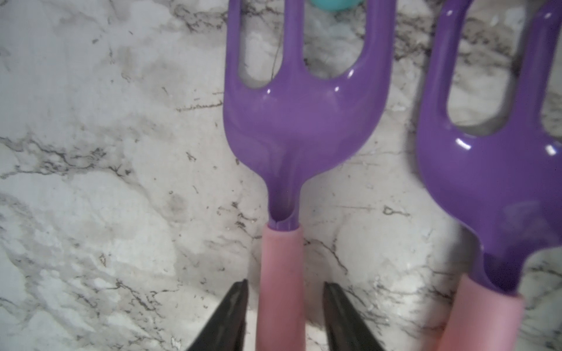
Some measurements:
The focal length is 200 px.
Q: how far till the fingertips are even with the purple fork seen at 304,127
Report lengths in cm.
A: 2.5 cm or so.
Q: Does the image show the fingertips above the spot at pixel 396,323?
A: Yes.
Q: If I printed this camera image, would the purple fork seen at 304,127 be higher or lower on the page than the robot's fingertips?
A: In the camera image, the purple fork seen at 304,127 appears higher than the robot's fingertips.
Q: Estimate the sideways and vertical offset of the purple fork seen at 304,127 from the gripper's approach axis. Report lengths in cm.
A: Shift 0.9 cm right and 6.8 cm up.
